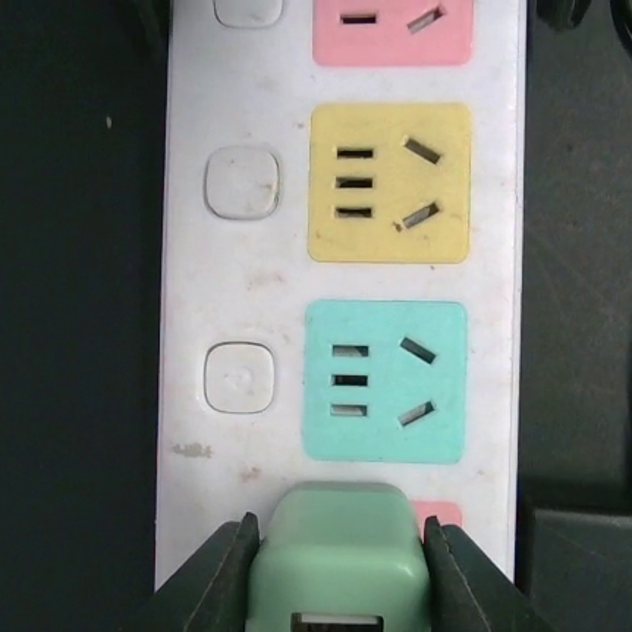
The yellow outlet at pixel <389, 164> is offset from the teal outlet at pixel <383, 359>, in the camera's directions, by 0.1 cm right, 4.0 cm up and 0.1 cm forward.
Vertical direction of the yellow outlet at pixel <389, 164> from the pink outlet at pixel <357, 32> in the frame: down
